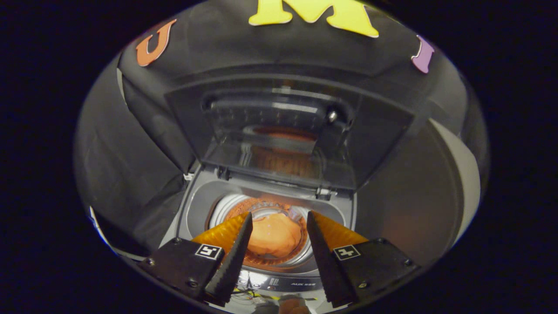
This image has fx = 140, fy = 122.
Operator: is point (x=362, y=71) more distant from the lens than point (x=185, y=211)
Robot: yes
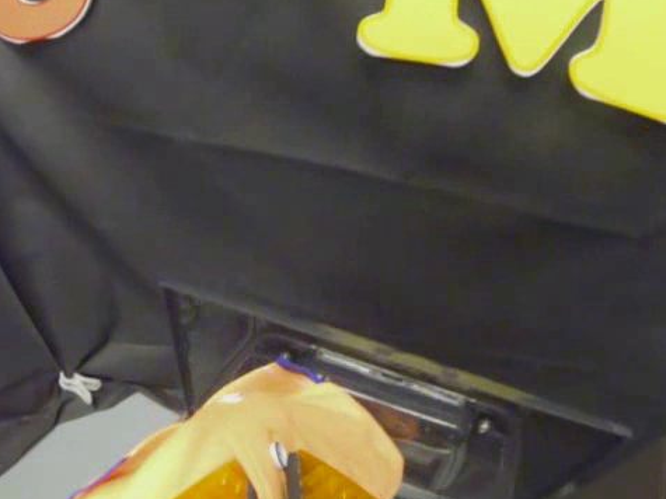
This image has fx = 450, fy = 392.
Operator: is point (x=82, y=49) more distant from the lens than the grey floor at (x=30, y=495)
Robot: no
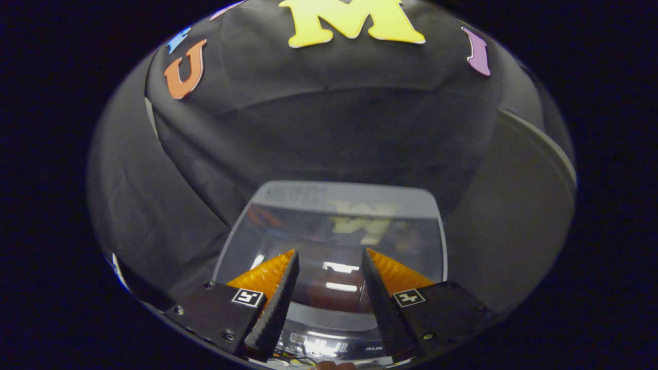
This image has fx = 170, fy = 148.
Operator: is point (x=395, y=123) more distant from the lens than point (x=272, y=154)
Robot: no
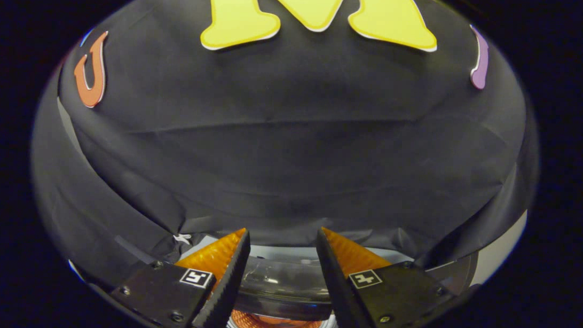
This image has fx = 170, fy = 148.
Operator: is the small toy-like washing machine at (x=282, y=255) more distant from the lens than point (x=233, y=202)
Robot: yes
